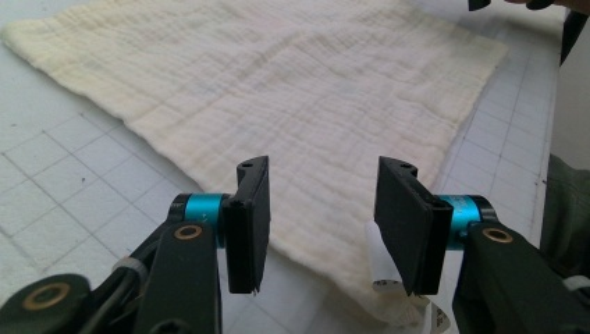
The cloth seen at [278, 91] is at a depth of 8.1 in.
The estimated depth of point [363, 231] from the camera is 5.7 in.
Measured from the camera, point [370, 160] is 6.9 in away.
Comparing point [2, 224] and point [234, 238], the more distant object is point [2, 224].
The straight-line distance between the cloth seen at [278, 91] and point [66, 43] is 6.1 in.
As far as I can tell, point [347, 96] is 8.3 in from the camera.
In this image, the depth of point [66, 43] is roughly 8.4 in.
Point [272, 150] sits 6.7 in from the camera.
